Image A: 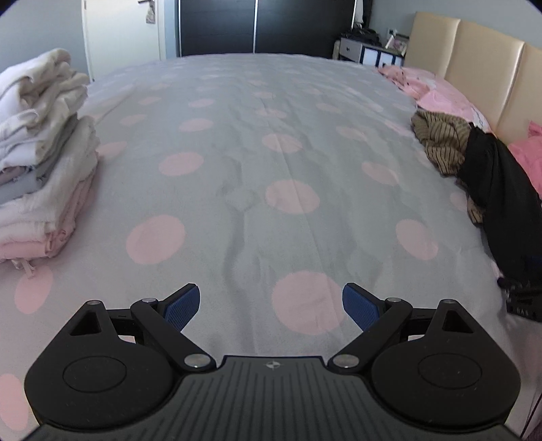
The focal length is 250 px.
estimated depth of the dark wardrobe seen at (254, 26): 171.6cm
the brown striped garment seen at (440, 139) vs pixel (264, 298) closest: pixel (264, 298)
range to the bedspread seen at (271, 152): 40.9cm
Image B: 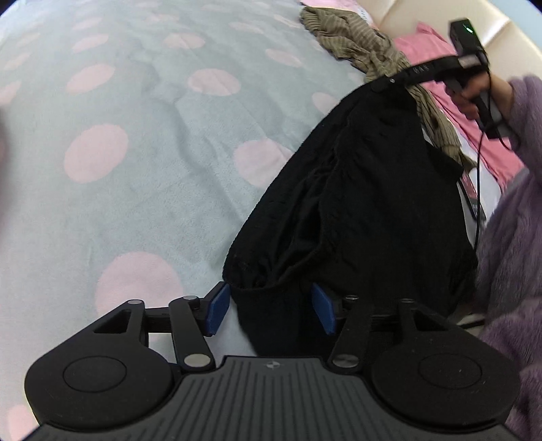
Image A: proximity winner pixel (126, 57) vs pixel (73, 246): pixel (73, 246)
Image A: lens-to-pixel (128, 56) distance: 165.8cm
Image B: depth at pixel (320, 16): 48.0cm
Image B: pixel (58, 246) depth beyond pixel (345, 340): 8.2cm
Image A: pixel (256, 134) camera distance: 45.5cm
